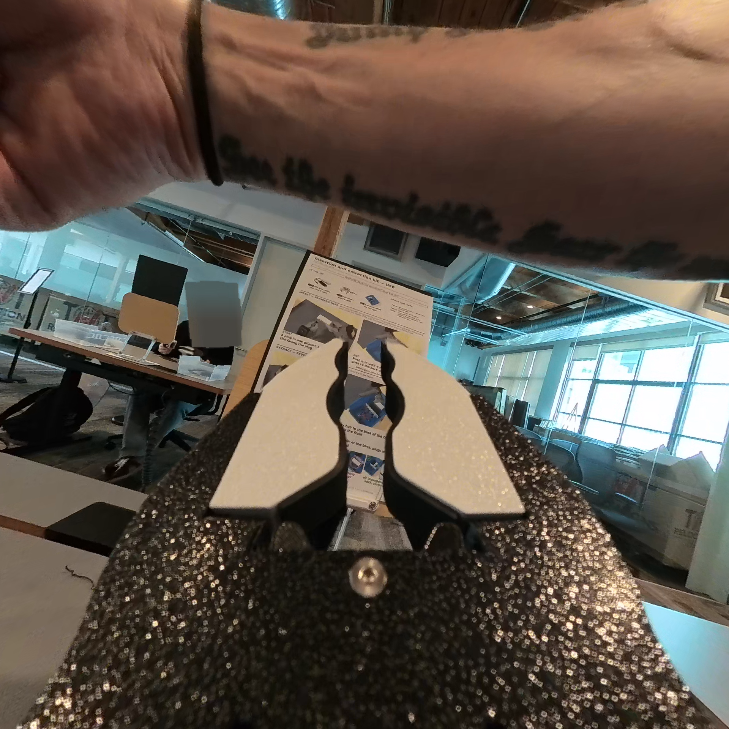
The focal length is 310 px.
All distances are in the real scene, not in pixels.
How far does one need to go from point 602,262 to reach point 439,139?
0.296ft

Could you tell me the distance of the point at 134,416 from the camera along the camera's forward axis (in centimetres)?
192.4

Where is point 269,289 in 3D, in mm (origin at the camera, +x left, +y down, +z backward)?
(1237, -980, -3995)

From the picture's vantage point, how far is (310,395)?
0.309 ft

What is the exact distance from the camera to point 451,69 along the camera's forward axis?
0.365 ft

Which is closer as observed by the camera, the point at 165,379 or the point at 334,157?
the point at 334,157

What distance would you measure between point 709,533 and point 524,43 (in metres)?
4.597

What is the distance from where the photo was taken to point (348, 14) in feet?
5.437

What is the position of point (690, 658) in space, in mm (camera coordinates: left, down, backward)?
(-534, 483, -502)

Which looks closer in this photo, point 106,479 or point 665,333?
point 106,479

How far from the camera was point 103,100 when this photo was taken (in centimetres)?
11.5

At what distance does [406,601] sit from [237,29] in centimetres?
19.7

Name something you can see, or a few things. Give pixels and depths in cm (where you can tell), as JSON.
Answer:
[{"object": "instruction board", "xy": [355, 307], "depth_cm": 60.1}, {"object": "seated person", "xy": [216, 355]}]

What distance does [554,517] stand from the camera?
6.2 centimetres

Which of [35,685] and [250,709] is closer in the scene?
[250,709]

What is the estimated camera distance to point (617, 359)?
188.06 inches

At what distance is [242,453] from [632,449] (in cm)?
488.0

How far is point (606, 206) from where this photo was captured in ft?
0.363
